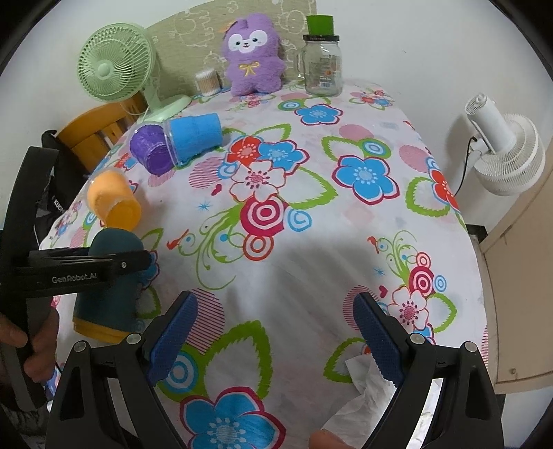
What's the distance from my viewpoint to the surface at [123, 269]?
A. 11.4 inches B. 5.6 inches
B
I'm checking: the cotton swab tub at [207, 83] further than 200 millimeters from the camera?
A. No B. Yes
B
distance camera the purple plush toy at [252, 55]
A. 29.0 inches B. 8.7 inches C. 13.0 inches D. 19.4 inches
C
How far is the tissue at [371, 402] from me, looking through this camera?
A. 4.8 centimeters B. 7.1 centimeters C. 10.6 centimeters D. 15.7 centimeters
C
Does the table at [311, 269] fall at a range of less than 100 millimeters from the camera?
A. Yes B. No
B
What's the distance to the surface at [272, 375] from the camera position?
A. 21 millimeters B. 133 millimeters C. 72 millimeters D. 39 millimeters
B
